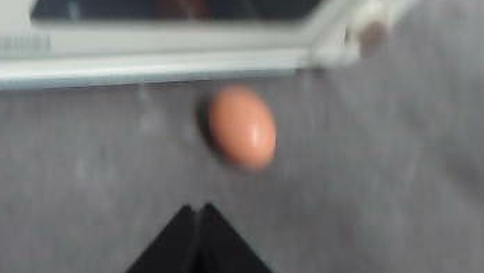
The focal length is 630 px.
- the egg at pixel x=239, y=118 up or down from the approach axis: down
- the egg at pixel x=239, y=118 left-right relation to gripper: right
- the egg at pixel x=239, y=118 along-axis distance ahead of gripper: 30.0 cm
